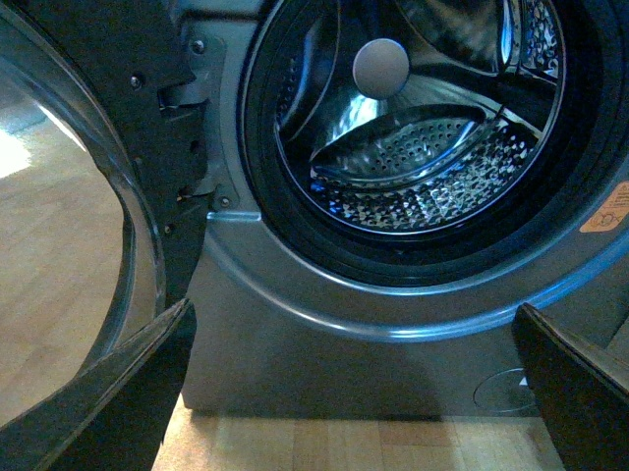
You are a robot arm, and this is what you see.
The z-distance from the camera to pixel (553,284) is 471 millimetres.
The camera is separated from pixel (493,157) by 747 millimetres.
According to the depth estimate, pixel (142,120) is 276 millimetres from the camera.
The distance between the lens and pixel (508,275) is 465 millimetres.
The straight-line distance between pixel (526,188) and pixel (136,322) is 439 millimetres.
